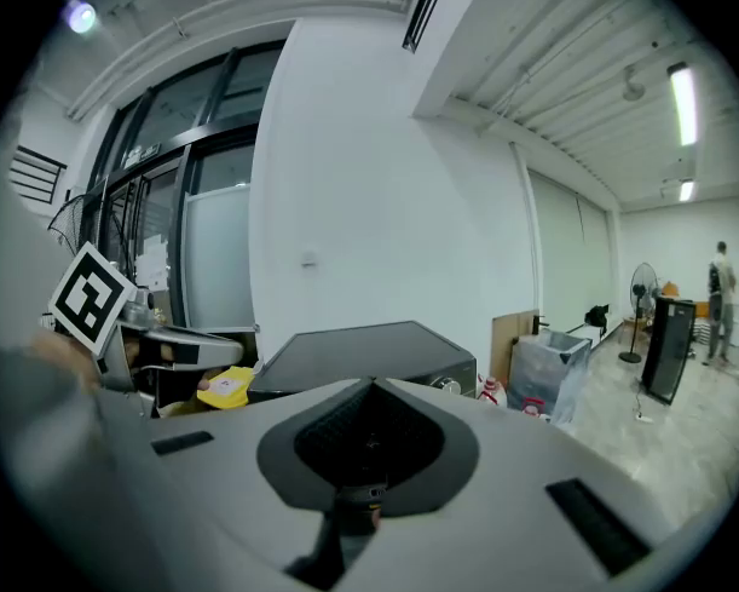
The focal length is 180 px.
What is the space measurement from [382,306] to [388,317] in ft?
0.273

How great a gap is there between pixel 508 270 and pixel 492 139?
134.3cm

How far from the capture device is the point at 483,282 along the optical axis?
1.294 metres

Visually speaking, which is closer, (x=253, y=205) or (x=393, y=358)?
(x=393, y=358)

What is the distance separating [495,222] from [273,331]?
186.6 cm

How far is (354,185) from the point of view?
1.095m

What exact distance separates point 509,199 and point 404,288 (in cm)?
136.0

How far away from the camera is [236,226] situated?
1269 mm

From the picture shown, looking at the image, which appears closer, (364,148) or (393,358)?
(393,358)

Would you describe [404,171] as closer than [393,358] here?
No

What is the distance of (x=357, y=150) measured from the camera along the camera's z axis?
1077 mm

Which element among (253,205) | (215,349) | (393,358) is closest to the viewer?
(215,349)

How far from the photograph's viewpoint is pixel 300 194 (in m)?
1.046

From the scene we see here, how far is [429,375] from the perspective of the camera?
1.352ft

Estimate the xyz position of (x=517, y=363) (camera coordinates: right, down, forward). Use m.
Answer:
(1.261, 0.594, 1.271)

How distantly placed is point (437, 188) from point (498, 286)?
3.052 ft

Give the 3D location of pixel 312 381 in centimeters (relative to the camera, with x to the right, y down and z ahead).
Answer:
(-13.2, 19.9, 39.6)

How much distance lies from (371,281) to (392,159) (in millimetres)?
897

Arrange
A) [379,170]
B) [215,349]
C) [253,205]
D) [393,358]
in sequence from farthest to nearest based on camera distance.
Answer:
[379,170], [253,205], [393,358], [215,349]

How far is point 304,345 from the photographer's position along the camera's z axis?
651mm

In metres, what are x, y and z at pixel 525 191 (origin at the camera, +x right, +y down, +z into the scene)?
(1.564, -1.037, 1.336)

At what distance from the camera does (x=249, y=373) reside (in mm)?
967

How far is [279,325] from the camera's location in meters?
1.077
